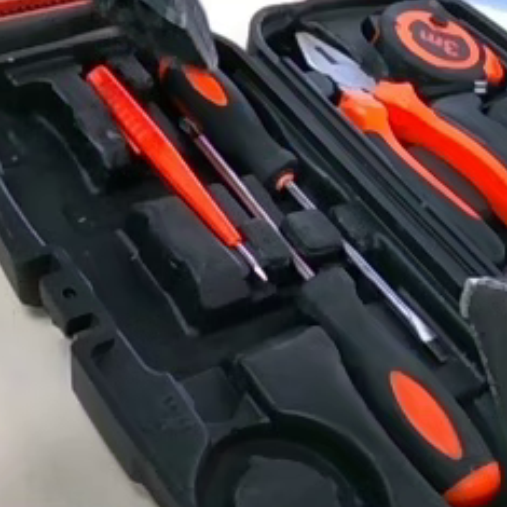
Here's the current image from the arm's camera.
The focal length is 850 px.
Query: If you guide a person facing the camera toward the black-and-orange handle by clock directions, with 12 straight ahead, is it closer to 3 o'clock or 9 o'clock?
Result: 9 o'clock
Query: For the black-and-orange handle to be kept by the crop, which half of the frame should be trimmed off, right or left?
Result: left
